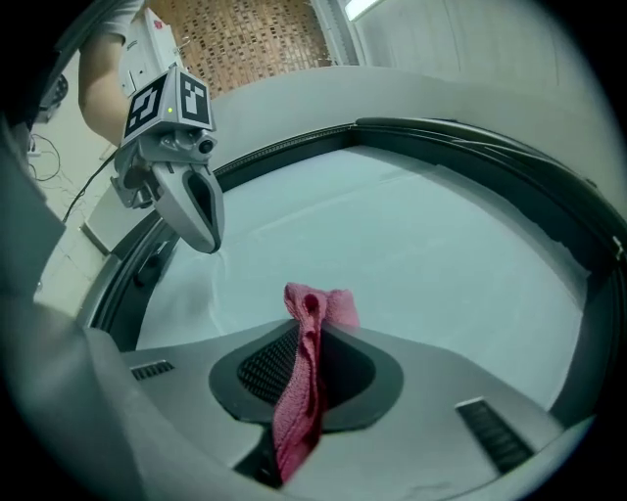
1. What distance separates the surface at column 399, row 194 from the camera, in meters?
0.234
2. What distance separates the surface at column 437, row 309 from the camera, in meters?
0.105
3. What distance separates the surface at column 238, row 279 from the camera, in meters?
0.192
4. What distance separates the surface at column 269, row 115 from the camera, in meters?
0.466
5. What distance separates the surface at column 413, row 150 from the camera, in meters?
0.325
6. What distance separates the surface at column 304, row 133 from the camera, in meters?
0.539
